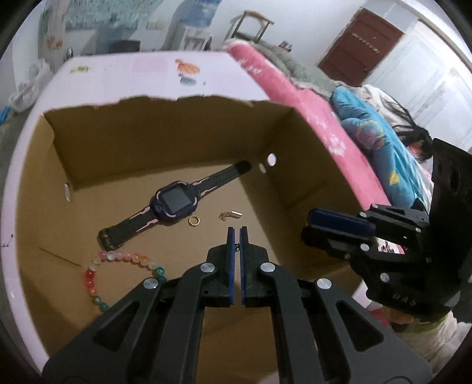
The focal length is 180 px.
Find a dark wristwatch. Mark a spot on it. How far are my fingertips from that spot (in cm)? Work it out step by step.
Where the fingertips would meet: pixel (236, 235), depth ~ 13.1 cm
Dark wristwatch: pixel (174, 201), depth ~ 19.3 cm
Ahead = object depth - fingertip depth = 19.3 - 13.1 = 6.2 cm
Right of the fingertips ~ -6.9 cm
Down from the fingertips ~ -2.0 cm
Straight-line distance = sqrt(ahead**2 + right**2 + down**2) = sqrt(6.2**2 + (-6.9)**2 + (-2.0)**2) = 9.5 cm
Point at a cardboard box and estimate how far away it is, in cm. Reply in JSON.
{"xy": [115, 154], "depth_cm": 15.8}
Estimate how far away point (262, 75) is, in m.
0.47
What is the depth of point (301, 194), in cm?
24.5
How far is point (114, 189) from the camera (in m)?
0.18
